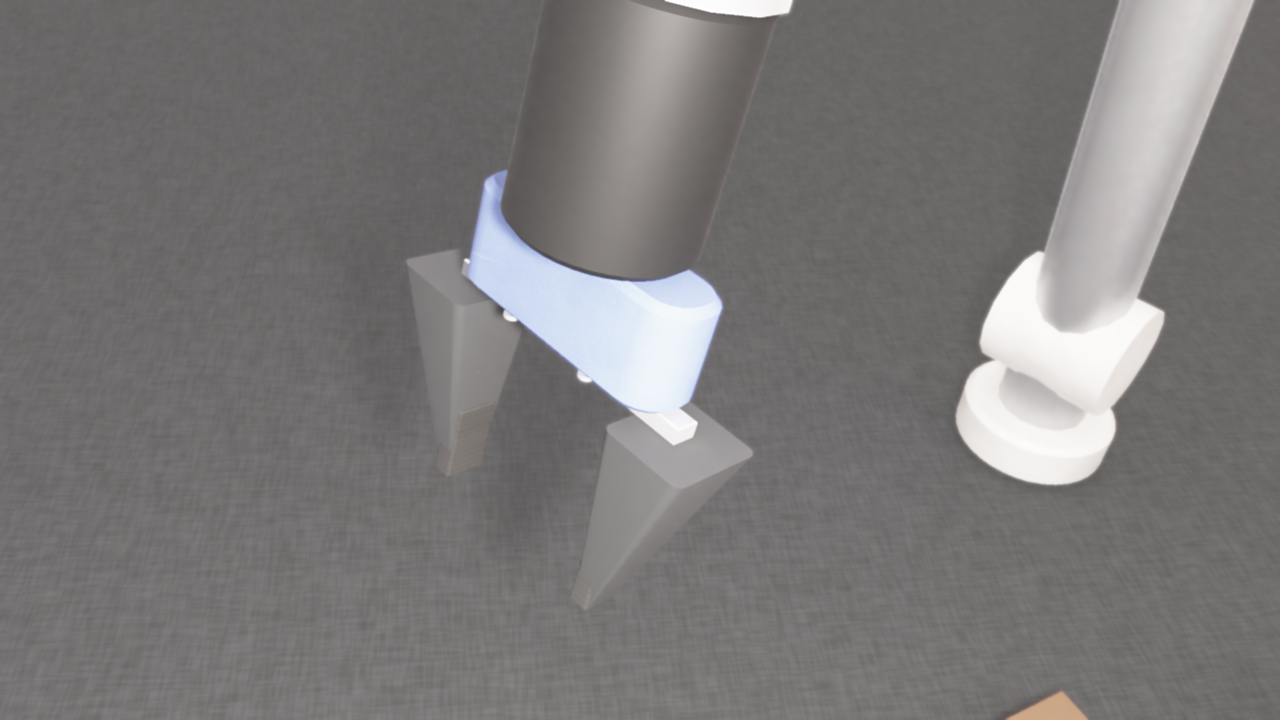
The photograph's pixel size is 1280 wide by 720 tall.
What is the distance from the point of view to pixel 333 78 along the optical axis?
1.196 meters

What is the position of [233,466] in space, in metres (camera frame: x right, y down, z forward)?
(-0.273, 0.072, 0.749)

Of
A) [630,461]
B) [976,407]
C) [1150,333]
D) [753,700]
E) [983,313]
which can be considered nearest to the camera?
[630,461]

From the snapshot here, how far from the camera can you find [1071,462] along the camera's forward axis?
0.786 m

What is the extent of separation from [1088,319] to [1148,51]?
193 millimetres

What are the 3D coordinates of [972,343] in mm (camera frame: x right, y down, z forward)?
(277, -14, 927)

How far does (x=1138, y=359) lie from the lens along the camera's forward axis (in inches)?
30.34

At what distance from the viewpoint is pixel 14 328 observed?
838mm

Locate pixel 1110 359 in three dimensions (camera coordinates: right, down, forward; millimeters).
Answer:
(307, 0, 726)

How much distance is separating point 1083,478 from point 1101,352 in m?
0.120

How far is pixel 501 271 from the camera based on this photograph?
1.084 feet

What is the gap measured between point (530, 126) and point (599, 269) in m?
0.041

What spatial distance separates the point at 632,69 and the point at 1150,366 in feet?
2.590

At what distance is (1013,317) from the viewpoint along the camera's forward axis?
76.3 centimetres

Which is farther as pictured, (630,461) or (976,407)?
(976,407)

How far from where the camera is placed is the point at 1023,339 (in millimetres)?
761

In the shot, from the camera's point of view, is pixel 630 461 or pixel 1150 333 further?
pixel 1150 333

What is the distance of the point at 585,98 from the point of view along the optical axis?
27.0cm

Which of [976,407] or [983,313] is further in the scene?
[983,313]

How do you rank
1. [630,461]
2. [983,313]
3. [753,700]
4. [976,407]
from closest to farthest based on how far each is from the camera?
[630,461], [753,700], [976,407], [983,313]

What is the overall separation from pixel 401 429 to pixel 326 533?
105 millimetres

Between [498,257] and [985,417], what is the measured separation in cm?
56.0

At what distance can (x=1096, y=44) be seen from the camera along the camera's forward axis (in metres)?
1.455
